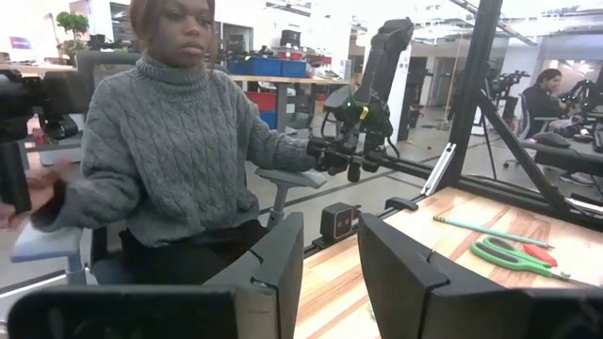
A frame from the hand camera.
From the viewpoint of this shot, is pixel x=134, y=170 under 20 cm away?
No.

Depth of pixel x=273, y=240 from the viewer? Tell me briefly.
Roughly 8 cm from the viewpoint.

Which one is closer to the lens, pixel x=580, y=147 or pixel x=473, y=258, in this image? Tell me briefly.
Pixel x=473, y=258 is nearer.

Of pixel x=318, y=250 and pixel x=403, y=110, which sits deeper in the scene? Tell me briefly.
Pixel x=403, y=110 is further away.

